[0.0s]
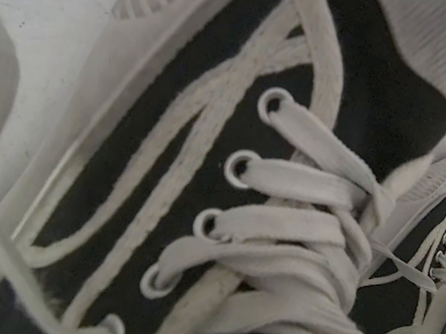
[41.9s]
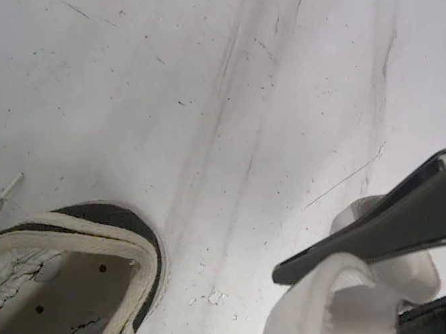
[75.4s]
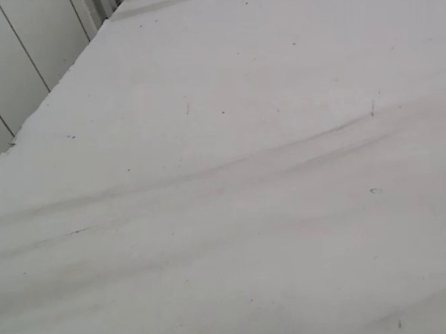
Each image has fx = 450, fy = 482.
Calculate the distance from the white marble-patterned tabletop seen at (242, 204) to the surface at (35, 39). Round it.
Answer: about 12 inches
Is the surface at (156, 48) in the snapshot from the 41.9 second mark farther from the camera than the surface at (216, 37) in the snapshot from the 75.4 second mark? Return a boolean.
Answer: false
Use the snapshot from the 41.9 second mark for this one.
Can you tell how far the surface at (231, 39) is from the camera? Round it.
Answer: about 14 inches
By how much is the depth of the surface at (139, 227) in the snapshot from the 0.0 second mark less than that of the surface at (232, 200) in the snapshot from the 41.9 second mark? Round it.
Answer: 8 inches
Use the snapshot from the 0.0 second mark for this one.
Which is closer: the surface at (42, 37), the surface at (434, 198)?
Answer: the surface at (42, 37)
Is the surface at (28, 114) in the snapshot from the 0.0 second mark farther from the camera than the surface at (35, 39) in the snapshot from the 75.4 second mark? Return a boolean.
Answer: false
